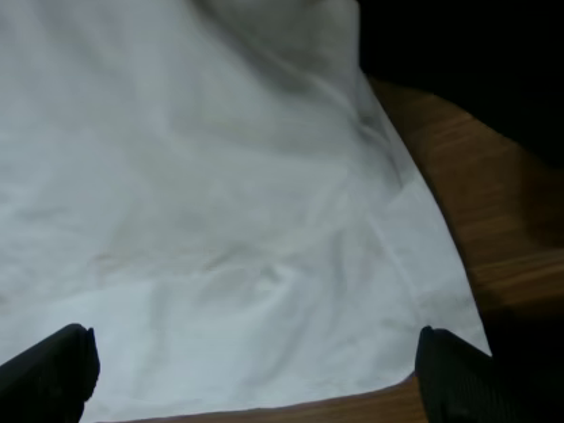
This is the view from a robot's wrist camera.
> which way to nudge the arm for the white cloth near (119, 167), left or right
left
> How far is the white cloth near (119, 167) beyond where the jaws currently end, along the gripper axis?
101 millimetres
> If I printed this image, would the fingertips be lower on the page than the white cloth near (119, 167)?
yes
